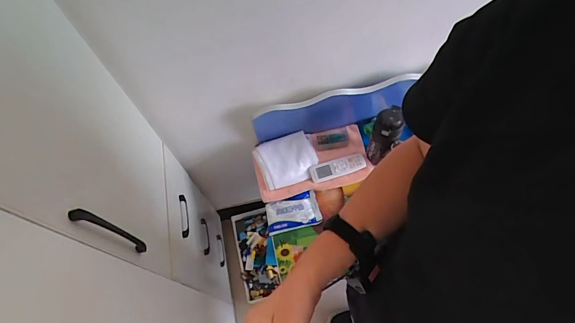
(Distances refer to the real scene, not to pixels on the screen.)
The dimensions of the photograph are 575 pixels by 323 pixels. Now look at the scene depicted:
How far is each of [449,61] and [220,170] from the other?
94.0 centimetres

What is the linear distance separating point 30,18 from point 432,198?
708mm

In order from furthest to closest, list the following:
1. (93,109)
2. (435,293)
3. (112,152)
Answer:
(112,152) > (93,109) > (435,293)

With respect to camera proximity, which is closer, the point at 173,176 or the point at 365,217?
the point at 365,217

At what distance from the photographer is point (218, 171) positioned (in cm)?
119.7

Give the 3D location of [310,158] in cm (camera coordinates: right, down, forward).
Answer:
(6.5, -0.7, 103.1)

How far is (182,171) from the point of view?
3.598 feet

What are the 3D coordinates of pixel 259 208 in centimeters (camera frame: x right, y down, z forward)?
(-11.6, 20.0, 153.4)

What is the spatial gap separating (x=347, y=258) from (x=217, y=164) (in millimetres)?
764

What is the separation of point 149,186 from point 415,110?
2.782 feet

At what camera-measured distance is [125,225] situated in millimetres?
1087

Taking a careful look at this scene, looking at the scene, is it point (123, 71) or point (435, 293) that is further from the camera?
point (123, 71)

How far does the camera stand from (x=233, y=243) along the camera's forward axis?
150.3 cm

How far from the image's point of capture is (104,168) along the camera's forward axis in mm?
961

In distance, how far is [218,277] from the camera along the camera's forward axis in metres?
1.347

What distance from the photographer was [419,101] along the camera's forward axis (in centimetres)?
39.2

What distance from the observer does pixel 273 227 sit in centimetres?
99.5

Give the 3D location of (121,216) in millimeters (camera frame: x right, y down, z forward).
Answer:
(-486, 162, 1065)

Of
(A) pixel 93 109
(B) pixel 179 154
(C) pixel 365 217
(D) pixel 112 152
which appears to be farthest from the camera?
(B) pixel 179 154

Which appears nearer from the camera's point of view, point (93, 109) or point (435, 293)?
point (435, 293)

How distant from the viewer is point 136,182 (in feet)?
3.330

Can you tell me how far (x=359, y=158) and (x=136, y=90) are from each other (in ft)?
1.970

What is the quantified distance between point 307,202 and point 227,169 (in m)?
0.333
